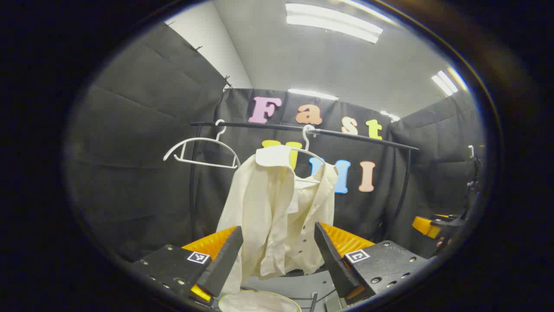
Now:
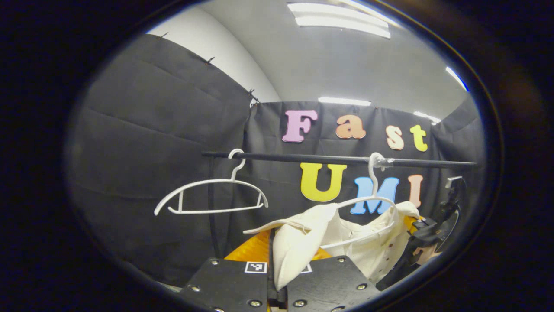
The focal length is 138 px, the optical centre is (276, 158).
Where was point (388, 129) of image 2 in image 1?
[343, 119]
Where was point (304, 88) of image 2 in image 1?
[275, 77]
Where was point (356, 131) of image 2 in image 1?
[314, 118]
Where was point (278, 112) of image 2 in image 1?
[248, 97]
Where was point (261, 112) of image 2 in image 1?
[232, 96]
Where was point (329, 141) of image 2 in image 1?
[288, 125]
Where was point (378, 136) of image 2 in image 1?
[334, 124]
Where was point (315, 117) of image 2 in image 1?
[279, 103]
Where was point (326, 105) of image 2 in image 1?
[292, 94]
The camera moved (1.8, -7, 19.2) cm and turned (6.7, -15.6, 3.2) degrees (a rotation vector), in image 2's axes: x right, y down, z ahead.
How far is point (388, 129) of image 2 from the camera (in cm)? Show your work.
Match in image 1: (343, 119)
Lens distortion: too large to triangulate
Depth ≈ 85.0 cm
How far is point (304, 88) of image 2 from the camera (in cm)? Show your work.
Match in image 1: (275, 77)
Lens distortion: too large to triangulate
Depth ≈ 265.6 cm
